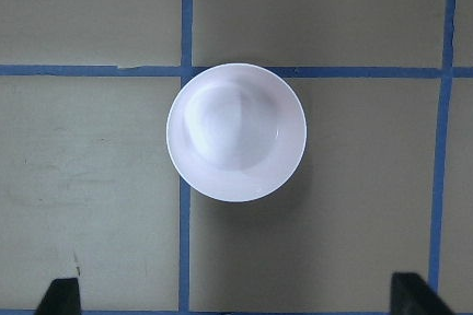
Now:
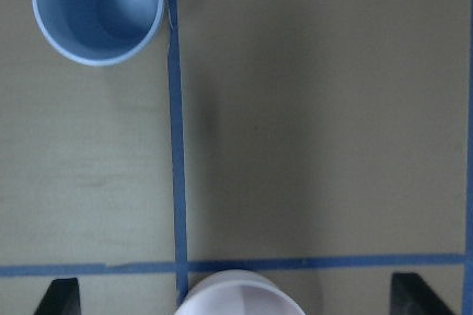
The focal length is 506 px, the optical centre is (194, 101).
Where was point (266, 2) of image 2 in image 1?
out of view
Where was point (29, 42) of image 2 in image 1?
out of view
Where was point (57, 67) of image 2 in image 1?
out of view
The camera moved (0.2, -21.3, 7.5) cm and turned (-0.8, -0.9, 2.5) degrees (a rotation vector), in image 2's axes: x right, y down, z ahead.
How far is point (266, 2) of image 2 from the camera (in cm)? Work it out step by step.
Match in image 1: out of view, so can't triangulate
Depth ≈ 36.5 cm
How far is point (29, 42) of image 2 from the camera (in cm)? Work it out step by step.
Match in image 1: out of view, so can't triangulate
Depth ≈ 37.4 cm
